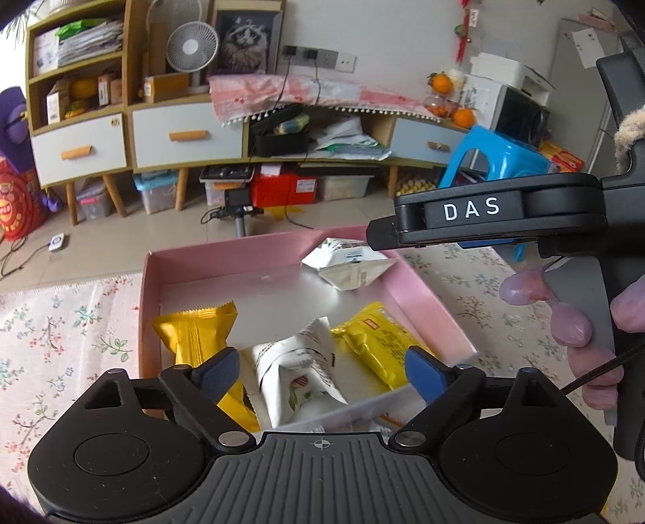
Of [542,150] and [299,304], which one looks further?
[542,150]

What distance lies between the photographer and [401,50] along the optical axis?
1028 mm

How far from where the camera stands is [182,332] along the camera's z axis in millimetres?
198

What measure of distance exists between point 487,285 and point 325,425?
1.038 ft

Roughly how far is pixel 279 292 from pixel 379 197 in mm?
1079

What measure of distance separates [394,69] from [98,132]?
1.203 m

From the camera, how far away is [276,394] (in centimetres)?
18.1

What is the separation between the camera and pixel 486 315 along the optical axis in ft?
1.084

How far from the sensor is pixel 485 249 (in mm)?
453

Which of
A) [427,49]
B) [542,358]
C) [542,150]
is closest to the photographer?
[542,358]

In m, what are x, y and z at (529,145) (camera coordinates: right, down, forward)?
(1.077, -0.695, 1.189)

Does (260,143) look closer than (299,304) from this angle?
No

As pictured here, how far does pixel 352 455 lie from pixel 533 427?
0.151 feet

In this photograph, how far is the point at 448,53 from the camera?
1060 mm

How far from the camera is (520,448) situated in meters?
0.048

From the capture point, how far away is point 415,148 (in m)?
1.099

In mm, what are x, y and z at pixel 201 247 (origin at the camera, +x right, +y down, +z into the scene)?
(-121, -31, 281)

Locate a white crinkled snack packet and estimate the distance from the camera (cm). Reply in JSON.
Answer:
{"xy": [298, 372], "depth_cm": 19.2}

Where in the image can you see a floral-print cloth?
[60, 322]
